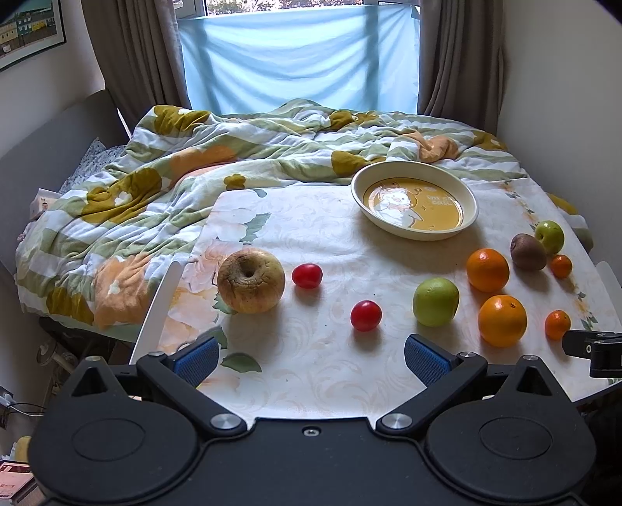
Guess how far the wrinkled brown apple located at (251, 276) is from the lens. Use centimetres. ~29 centimetres
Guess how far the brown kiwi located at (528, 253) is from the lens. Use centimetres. ~31 centimetres
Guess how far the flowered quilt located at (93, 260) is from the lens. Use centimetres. ~67 centimetres
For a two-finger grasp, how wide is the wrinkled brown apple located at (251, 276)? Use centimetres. ~7 centimetres
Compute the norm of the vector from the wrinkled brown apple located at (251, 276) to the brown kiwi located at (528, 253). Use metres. ~0.35 metres
